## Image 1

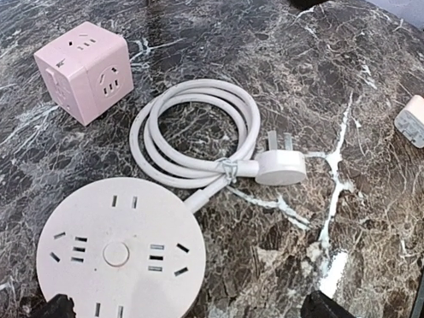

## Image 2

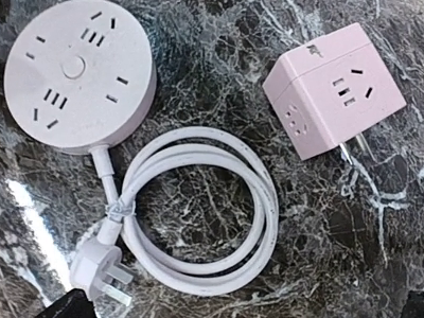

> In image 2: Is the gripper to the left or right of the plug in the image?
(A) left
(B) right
(A) left
